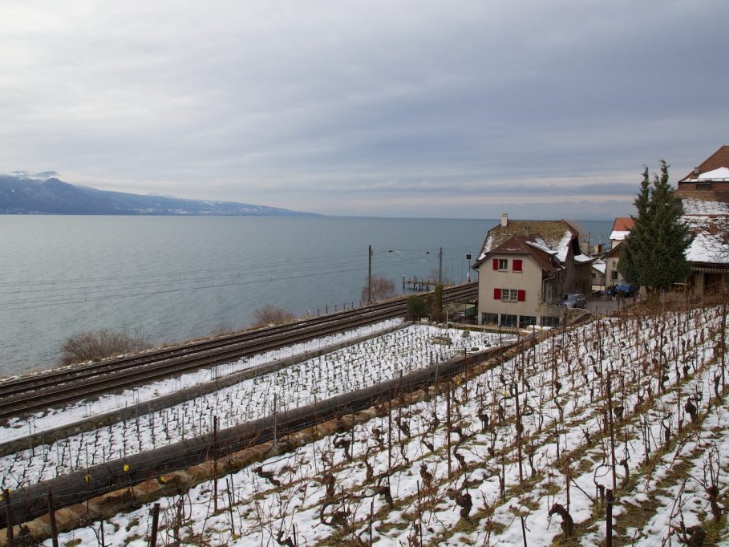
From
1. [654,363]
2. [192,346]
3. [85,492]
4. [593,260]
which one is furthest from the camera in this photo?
[593,260]

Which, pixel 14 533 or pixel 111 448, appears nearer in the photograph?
pixel 14 533

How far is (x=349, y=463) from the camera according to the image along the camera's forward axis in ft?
28.1

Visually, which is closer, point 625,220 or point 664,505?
point 664,505

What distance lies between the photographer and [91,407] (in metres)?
17.6

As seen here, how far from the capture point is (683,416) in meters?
7.91

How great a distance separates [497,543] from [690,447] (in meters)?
3.74

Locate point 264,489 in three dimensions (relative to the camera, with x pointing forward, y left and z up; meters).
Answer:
(8.05, 1.62, -3.49)

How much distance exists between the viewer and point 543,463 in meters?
7.35

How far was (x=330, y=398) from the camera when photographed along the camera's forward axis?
47.0ft

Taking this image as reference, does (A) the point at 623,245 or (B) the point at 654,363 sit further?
(A) the point at 623,245

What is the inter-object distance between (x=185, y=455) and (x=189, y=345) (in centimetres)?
1703

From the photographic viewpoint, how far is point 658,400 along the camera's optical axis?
30.3ft

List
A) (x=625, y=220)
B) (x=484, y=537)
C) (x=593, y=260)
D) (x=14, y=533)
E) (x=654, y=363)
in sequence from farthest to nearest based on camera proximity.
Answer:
(x=625, y=220) > (x=593, y=260) > (x=654, y=363) > (x=14, y=533) > (x=484, y=537)

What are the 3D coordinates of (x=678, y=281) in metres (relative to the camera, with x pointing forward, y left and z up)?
(30.13, -19.29, -0.48)

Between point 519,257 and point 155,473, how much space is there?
84.5 ft

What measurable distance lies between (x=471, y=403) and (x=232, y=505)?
6.39 m

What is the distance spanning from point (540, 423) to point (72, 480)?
8.50 m

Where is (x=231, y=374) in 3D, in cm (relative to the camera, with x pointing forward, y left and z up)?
(2018, 537, -407)

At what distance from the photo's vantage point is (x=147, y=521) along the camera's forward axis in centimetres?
695

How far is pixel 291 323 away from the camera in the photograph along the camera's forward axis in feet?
105

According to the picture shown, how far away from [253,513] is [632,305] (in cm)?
2364

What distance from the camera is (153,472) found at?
968 centimetres
